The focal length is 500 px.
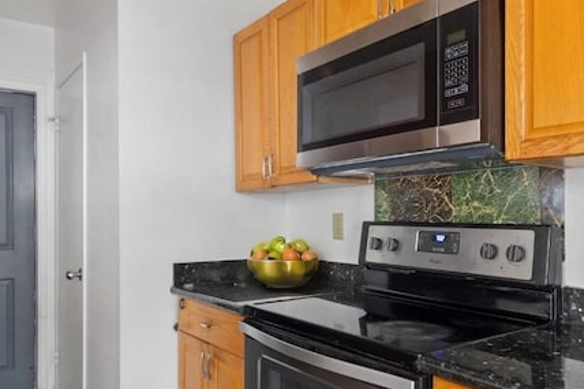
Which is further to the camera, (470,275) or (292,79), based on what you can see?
(292,79)

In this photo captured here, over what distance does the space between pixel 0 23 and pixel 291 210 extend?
7.50 ft

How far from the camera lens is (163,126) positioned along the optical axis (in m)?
2.27

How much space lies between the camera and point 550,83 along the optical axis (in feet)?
4.08

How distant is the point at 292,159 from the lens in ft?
6.83

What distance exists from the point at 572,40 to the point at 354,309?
1.03m

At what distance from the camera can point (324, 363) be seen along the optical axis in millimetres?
1369

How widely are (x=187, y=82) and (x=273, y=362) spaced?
138 cm

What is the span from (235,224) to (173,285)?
0.43 meters

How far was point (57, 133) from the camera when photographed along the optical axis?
324cm

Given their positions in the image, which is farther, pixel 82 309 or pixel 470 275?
pixel 82 309

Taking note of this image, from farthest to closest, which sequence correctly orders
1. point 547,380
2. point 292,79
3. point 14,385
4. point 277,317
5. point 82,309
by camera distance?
1. point 14,385
2. point 82,309
3. point 292,79
4. point 277,317
5. point 547,380

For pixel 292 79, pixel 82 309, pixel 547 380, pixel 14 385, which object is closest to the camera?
pixel 547 380

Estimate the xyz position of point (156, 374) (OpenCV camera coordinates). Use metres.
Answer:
(-0.61, 0.81, 2.18)

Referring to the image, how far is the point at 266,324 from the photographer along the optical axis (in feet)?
5.48

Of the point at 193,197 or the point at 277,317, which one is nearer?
the point at 277,317

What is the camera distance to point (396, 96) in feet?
5.13

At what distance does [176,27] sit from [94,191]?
0.88m

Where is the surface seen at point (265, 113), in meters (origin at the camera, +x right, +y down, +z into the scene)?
(-0.12, -0.36, 2.26)

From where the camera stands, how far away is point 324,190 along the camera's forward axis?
2437 mm

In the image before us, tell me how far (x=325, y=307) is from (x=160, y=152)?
1.05m

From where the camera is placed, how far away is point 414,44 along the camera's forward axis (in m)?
1.50

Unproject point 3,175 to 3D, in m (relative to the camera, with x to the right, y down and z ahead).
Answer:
(-1.89, -0.12, 3.20)
